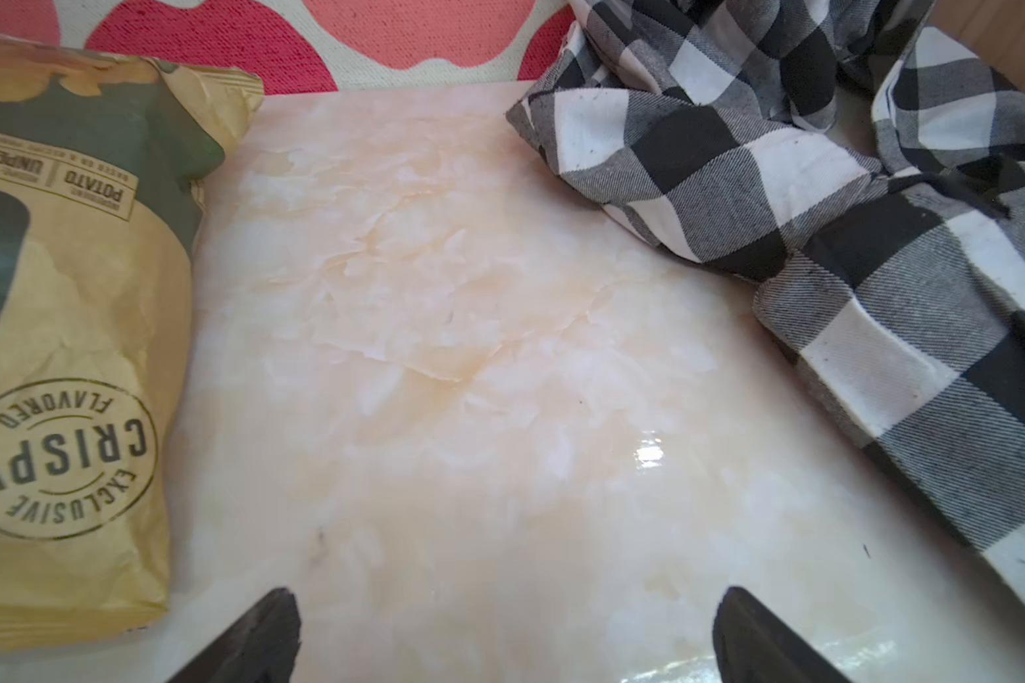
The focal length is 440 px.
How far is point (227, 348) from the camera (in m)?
0.198
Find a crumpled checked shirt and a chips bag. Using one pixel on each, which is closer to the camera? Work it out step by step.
Crumpled checked shirt: at (843, 210), depth ≈ 17.5 cm
Chips bag: at (24, 352), depth ≈ 13.2 cm
Depths: 13.2 < 17.5
Closer to the camera: chips bag
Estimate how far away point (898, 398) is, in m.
0.155
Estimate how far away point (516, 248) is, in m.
0.241
